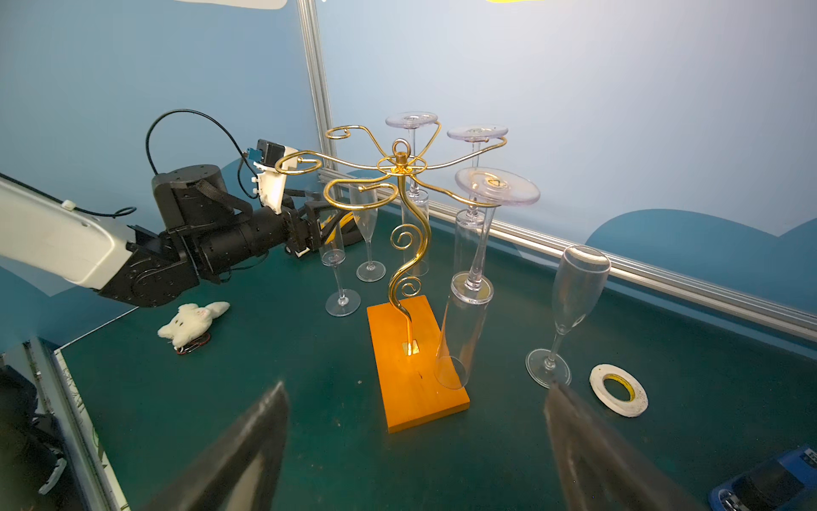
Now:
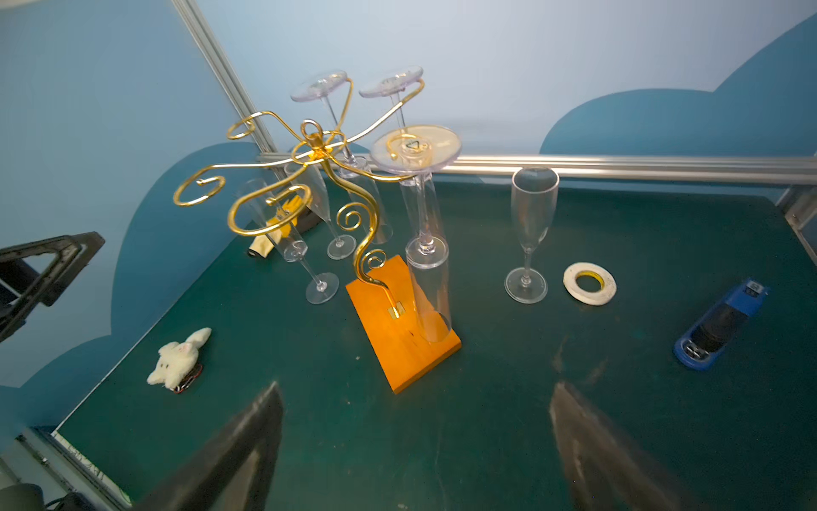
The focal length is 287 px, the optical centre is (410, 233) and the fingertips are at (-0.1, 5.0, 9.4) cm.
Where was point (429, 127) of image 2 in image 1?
[507, 174]
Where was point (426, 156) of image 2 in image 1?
[505, 193]
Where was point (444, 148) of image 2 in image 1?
[523, 192]
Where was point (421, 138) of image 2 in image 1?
[501, 179]
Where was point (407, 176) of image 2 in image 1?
[485, 204]
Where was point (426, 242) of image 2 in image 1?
[474, 280]
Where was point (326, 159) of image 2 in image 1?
[405, 175]
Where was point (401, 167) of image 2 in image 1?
[482, 194]
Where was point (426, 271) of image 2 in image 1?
[465, 309]
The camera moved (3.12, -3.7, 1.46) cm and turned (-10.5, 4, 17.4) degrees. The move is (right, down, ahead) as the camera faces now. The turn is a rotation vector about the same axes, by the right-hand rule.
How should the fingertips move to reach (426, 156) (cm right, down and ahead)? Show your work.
Same point in image 1: (505, 193)
Lens distortion: small
Without the rotation = (505, 193) rotated by (10.5, -4, -17.4) degrees = (463, 114)
Parallax in y = 114 - 156 = -42 px
Pixels from centre = 114 - 233 = -119 px
Depth = (focal length * move down - pixels from centre * move ahead) / parallax = (287 * (-3.7) - (-119) * 1.46) / (-42) = (-1061.9 - (-173.74)) / (-42) = -888.16 / (-42) = 21.1 cm
Right of the camera ≈ 1.1 cm
Down from the camera ≈ -5.3 cm
From the fingertips = (right, down, depth) - fingertips = (1.1, -5.3, 21.1) - (-0.1, 5.0, 9.4) = (1.2, -10.3, 11.7) cm
Between the fingers? no
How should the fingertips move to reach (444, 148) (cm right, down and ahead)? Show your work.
Same point in image 1: (523, 192)
Lens distortion: small, but non-square pixels can throw off triangulation
Estimated depth ≈ 21.5 cm
Right of the camera ≈ 2.5 cm
Down from the camera ≈ -5.9 cm
From the fingertips = (right, down, depth) - fingertips = (2.5, -5.9, 21.5) - (-0.1, 5.0, 9.4) = (2.6, -10.9, 12.1) cm
Between the fingers? no
